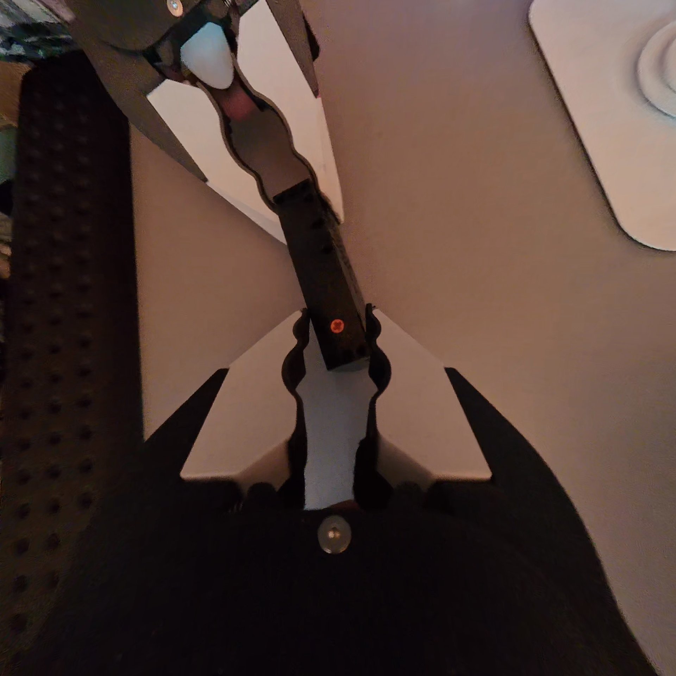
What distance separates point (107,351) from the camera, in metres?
~0.206 metres
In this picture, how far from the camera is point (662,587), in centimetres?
~14.9 centimetres
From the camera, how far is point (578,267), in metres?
~0.183 metres
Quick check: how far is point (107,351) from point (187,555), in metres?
~0.215 metres
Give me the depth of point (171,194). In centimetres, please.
~24.2 centimetres
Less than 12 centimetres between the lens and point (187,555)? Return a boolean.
True
